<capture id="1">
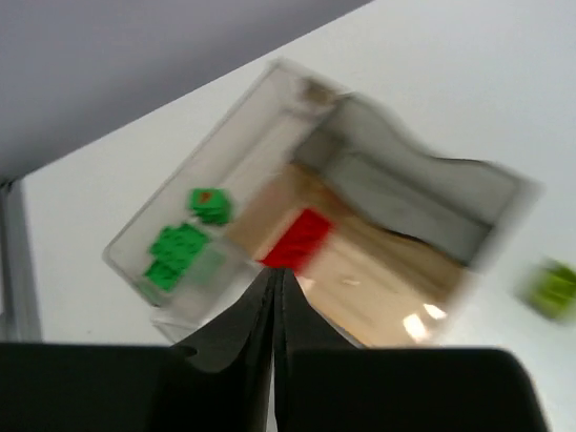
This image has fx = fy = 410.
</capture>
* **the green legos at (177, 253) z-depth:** 0.36 m.
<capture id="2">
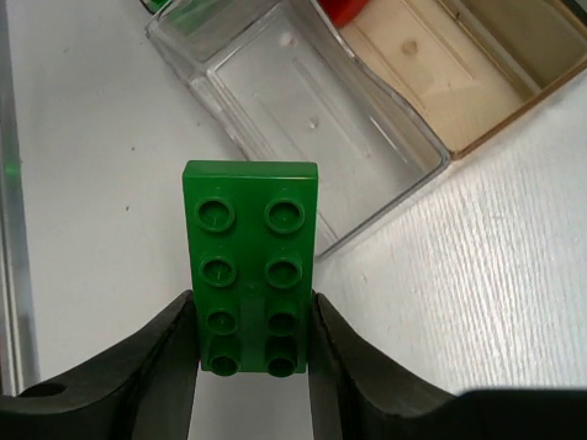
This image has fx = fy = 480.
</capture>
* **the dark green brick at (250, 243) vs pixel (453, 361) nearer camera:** The dark green brick at (250, 243).
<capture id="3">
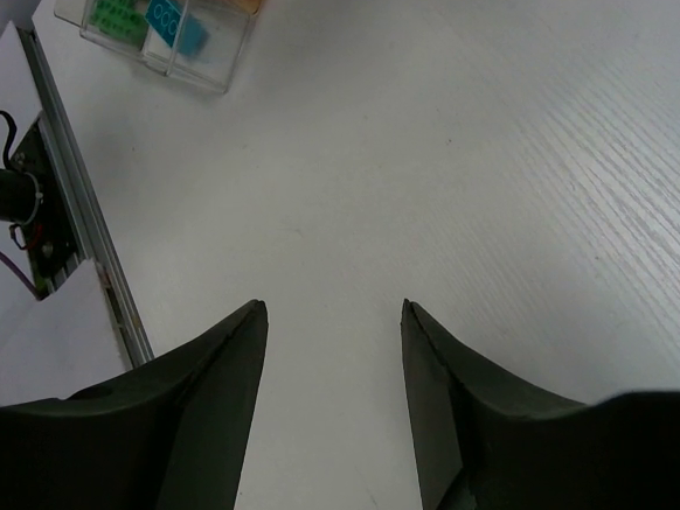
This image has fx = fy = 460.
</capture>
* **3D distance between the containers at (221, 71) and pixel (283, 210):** 0.16 m.
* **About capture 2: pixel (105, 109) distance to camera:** 0.33 m.
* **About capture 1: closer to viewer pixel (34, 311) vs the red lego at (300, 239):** The red lego at (300, 239).
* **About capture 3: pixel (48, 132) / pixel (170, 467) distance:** 0.66 m.
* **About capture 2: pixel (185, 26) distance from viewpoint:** 0.28 m.
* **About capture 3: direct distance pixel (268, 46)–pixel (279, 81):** 0.04 m.
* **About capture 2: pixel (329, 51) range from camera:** 0.30 m.
